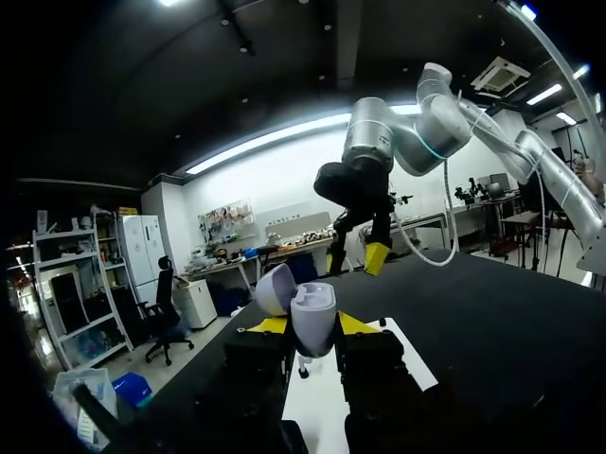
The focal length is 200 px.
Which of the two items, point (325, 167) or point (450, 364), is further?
point (325, 167)

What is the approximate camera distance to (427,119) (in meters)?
0.273

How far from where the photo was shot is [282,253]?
2623 millimetres

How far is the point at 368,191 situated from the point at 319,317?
0.721 feet

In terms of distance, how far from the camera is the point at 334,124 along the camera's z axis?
9.563ft

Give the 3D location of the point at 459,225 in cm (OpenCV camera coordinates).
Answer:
(245.1, -21.4, 280.1)

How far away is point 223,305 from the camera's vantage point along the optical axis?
2601 mm

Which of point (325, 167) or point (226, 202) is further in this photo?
point (226, 202)

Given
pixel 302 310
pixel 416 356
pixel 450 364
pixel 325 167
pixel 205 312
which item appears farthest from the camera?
pixel 205 312

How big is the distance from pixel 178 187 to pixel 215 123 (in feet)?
4.958

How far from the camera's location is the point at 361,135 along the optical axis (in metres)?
0.311

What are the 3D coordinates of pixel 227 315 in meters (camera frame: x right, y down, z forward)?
(-1.314, 1.142, 2.578)

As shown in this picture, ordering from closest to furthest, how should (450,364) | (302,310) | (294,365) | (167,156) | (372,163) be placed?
(302,310)
(450,364)
(294,365)
(372,163)
(167,156)

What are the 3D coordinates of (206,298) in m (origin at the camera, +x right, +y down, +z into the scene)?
(-1.574, 0.865, 2.455)

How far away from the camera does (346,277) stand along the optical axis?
630mm

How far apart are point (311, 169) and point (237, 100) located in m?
1.722

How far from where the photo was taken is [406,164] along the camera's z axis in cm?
36.4

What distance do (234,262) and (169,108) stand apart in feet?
8.919

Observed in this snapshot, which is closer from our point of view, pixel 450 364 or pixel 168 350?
pixel 450 364

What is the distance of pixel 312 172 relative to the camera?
3.096 meters

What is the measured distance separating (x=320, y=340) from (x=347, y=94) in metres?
3.454

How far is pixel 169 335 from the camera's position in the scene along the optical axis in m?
1.669

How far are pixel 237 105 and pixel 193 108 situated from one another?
29.12 inches
